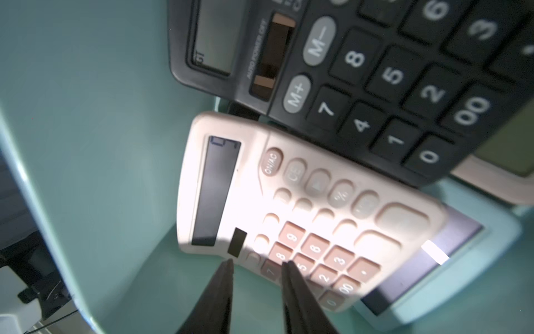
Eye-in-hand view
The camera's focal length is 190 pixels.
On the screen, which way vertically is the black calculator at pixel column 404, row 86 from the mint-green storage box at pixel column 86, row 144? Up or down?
up
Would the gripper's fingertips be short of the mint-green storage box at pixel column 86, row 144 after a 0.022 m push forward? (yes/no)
no
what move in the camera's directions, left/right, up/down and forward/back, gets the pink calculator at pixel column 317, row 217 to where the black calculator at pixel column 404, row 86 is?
0.024 m to the right, 0.060 m up and 0.038 m back
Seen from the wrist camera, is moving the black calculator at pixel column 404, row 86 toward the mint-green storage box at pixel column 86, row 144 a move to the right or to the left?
left
